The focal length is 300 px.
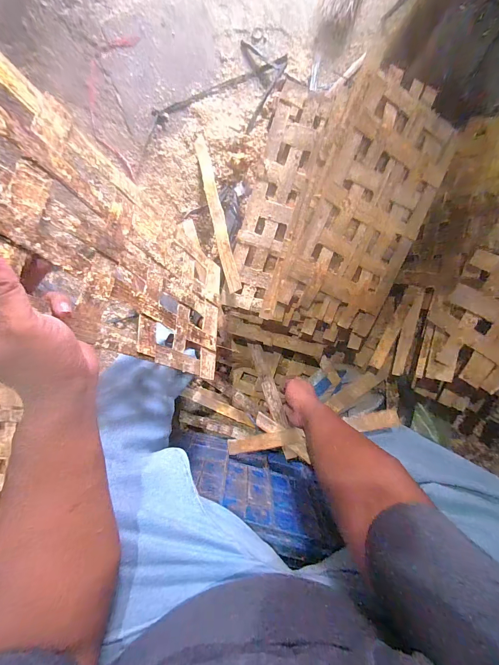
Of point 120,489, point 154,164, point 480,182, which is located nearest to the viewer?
point 120,489

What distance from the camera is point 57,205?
299mm

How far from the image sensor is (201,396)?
2.472 feet

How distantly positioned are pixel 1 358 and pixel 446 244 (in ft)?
2.498

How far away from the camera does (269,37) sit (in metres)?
0.723

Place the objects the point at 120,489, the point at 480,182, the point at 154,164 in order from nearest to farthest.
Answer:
the point at 120,489 → the point at 480,182 → the point at 154,164

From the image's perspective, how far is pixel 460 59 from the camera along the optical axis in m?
0.581

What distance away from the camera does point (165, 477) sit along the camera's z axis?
407 millimetres

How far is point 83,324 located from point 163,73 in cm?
72.1

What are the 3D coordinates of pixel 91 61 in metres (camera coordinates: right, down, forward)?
(-0.368, -0.634, 0.706)

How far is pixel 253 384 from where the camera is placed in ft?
2.494

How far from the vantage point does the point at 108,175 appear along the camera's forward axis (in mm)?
361

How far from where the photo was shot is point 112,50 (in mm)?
704

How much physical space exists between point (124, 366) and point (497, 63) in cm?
89.5

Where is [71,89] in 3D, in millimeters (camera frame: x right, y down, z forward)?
(-420, -574, 712)

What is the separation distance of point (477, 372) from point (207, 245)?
63.2cm

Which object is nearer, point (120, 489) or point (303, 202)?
point (120, 489)

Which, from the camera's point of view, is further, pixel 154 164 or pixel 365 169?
pixel 154 164

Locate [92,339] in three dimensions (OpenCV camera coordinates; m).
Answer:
(-0.170, 0.007, 0.326)

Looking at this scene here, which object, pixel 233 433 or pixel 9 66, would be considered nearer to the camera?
pixel 9 66

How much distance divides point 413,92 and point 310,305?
0.436 meters

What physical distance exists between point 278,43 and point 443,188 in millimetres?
522

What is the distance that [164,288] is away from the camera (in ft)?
1.460
